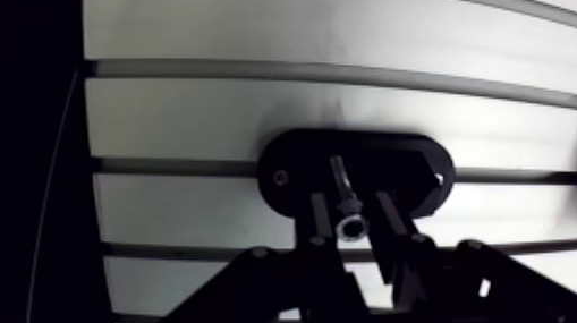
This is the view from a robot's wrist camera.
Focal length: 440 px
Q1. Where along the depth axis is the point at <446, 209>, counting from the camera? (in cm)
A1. 23.8 centimeters

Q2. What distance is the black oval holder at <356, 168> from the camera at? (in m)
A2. 0.213 meters

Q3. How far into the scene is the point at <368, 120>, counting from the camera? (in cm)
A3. 21.8 centimeters

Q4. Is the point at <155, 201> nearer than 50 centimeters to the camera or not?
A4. Yes

